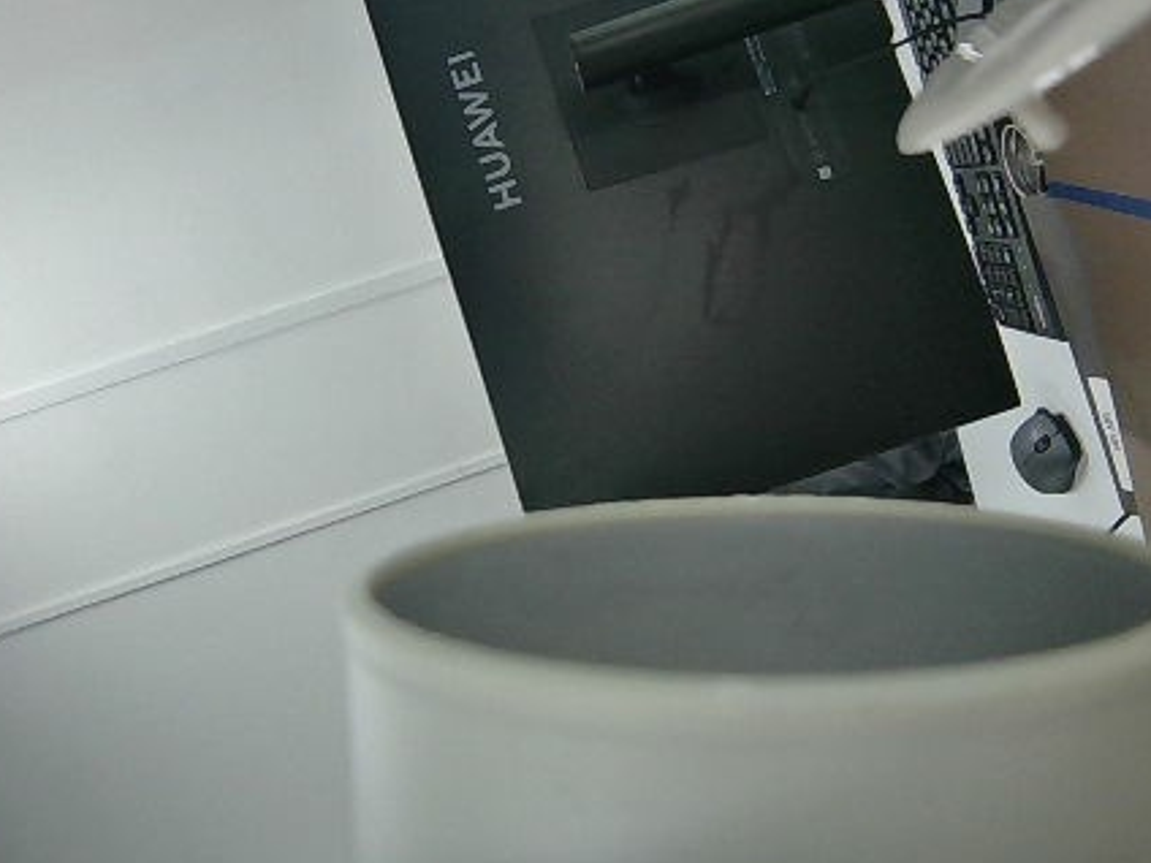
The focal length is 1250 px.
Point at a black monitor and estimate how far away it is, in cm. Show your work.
Position in the image: (720, 294)
Edge pixels: (422, 179), (888, 31)
Apparent size = sqrt((888 - 422)**2 + (179 - 31)**2) = 489 px
Real size ~ 31.4 cm
Depth = focal length * real size / apparent size = 1250 * 31.4 / 489 = 80.3 cm
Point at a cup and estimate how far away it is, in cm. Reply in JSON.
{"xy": [671, 736], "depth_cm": 9.3}
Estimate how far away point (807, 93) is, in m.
0.802
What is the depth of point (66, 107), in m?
2.415
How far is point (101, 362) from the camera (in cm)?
250.5
